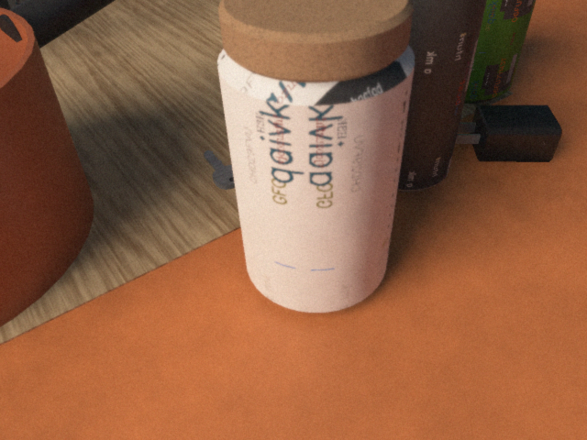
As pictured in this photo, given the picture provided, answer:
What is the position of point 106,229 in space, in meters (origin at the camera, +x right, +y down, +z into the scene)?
(-0.101, 0.005, 0.270)

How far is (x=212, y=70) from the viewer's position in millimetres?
404

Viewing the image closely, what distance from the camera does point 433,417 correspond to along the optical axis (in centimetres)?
19.0

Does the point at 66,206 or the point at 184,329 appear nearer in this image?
the point at 184,329

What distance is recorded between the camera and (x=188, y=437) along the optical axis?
187mm

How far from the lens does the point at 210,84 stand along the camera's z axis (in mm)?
386

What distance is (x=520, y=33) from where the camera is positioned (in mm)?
320

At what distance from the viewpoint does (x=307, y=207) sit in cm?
17.8

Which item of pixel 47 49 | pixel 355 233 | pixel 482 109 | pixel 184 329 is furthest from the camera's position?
pixel 47 49

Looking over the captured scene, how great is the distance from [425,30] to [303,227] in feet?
0.35

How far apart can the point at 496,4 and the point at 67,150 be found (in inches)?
10.12

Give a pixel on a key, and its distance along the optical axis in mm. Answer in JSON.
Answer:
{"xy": [220, 171], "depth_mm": 299}

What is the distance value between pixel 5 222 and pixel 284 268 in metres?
0.12

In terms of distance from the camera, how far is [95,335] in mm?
222

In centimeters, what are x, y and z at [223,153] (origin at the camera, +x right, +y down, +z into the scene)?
(-4.5, -4.2, 31.9)

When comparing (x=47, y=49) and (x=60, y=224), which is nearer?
(x=60, y=224)

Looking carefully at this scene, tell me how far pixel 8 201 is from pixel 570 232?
0.27 metres

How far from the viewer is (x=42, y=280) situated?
0.23 metres
